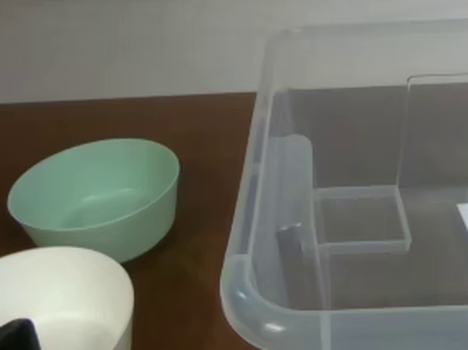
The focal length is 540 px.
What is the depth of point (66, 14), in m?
0.593
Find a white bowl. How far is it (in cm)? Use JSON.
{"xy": [52, 286], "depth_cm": 31.5}
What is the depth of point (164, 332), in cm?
32.0
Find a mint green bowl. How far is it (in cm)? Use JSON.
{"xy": [93, 198], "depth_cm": 43.2}
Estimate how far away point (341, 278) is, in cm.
35.0
